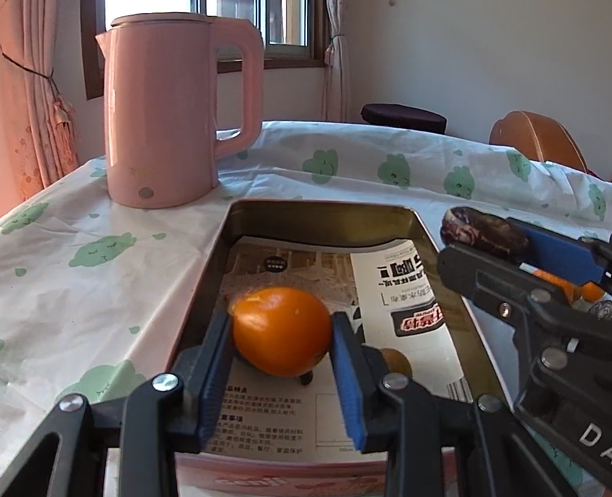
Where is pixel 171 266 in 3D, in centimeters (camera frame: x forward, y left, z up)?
(24.6, 11.0, -1.5)

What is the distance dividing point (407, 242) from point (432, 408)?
0.207 metres

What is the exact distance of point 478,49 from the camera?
1830 millimetres

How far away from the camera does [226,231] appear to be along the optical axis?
9.04 inches

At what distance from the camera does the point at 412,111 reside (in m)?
2.041

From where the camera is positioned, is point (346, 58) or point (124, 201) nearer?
point (124, 201)

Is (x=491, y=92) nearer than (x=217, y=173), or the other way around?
(x=217, y=173)

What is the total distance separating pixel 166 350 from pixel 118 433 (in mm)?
124

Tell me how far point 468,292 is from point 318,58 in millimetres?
2409

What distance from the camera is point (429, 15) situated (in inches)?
72.90

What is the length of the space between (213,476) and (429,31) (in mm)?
2719

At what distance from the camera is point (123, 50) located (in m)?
0.239

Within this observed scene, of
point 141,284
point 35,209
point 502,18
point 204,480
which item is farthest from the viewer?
point 502,18

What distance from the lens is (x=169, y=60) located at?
261 millimetres

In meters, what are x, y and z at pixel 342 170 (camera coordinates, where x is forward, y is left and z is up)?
(0.410, -0.049, 0.102)

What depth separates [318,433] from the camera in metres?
0.143

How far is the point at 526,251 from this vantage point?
11.5cm
